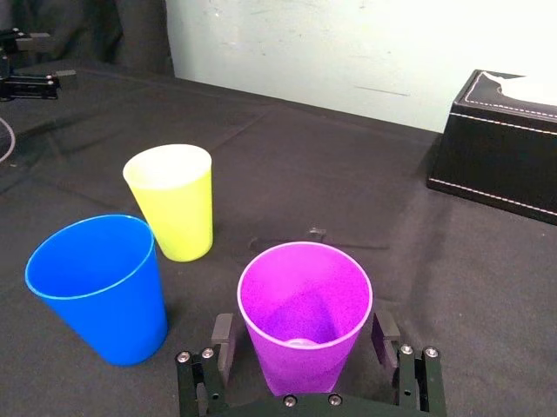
width of the yellow-green cup at x=183, y=228 in scene - 52 mm
the yellow-green cup at x=183, y=228 size along longest axis - 92 mm
the purple cup at x=306, y=295 compared to the black leather tissue box, nearer - The purple cup
the blue cup at x=93, y=271 depth estimate - 220 mm
